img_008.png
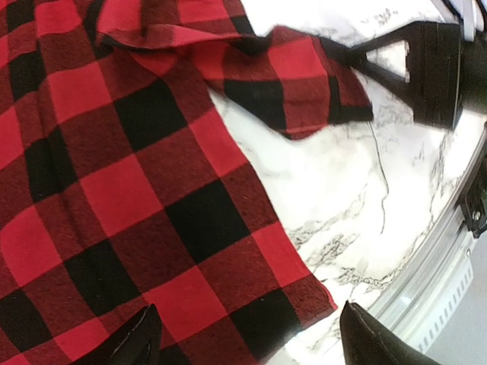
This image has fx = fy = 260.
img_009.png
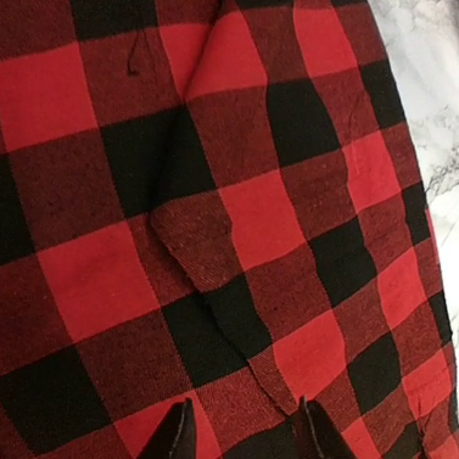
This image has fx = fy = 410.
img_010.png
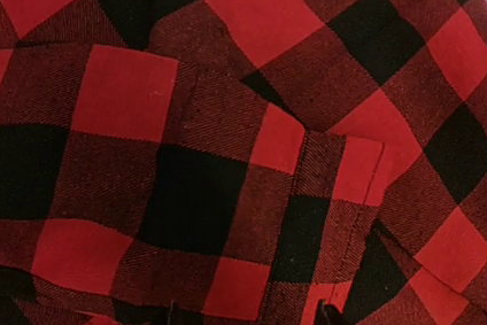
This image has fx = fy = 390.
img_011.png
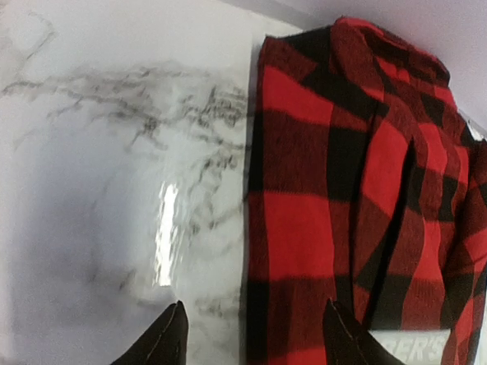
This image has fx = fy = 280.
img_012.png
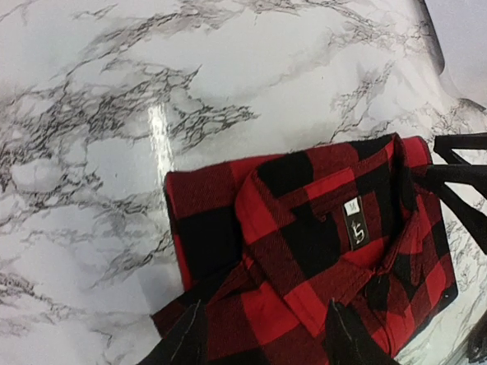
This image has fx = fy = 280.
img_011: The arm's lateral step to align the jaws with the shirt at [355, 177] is 2 in right.
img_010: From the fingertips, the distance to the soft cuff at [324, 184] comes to 3 in.
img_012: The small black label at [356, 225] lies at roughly 7 in from the camera.
